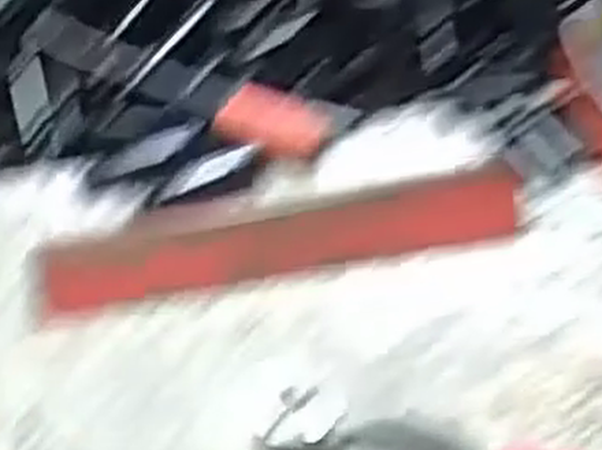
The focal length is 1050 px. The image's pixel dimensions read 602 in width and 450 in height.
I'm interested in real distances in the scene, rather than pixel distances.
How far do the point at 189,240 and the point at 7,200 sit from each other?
10.2 centimetres

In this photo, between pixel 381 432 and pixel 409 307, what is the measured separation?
7.3cm

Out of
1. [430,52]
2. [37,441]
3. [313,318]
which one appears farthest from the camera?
[430,52]

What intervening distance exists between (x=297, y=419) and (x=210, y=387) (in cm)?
4.7

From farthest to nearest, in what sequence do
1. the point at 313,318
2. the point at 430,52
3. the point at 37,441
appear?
the point at 430,52 → the point at 313,318 → the point at 37,441

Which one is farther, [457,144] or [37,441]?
[457,144]

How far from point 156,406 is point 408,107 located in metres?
0.225

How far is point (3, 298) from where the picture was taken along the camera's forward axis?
49.3 centimetres

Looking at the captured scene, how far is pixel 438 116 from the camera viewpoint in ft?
1.876

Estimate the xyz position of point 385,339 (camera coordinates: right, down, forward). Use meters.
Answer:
(0.037, 0.051, 0.478)

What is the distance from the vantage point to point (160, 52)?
1.825ft

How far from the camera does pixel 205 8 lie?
56.4cm

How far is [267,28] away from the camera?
0.568m

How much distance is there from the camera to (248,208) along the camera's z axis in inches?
21.00

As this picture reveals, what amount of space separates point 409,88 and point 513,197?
0.090 metres

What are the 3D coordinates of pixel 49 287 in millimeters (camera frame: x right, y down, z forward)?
(-118, 30, 487)

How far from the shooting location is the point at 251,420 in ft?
1.473

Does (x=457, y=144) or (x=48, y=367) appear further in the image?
(x=457, y=144)

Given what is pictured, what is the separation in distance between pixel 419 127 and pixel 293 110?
0.249ft

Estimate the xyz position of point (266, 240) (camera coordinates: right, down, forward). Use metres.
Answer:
(-0.017, 0.007, 0.503)

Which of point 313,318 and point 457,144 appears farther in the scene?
point 457,144

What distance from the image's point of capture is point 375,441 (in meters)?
0.435

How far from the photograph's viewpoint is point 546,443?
0.443 metres
